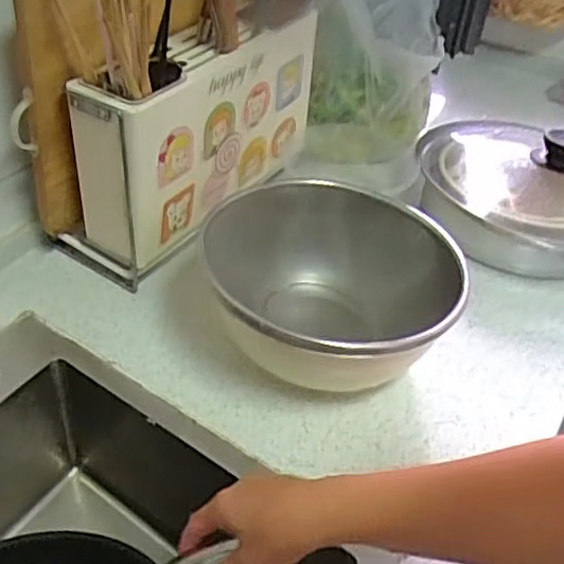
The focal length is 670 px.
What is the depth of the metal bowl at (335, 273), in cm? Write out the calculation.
Edges: (209, 283), (469, 283)
True size ~ 26.4 cm
Apparent size = 469 - 209 = 260 px
Depth = focal length * true size / apparent size = 670 * 26.4 / 260 = 68.0 cm
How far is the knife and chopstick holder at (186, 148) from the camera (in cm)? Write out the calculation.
Edges: (56, 237), (315, 28)
True size ~ 40.9 cm
Apparent size = sqrt((315 - 56)**2 + (237 - 28)**2) = 333 px
Depth = focal length * true size / apparent size = 670 * 40.9 / 333 = 82.3 cm
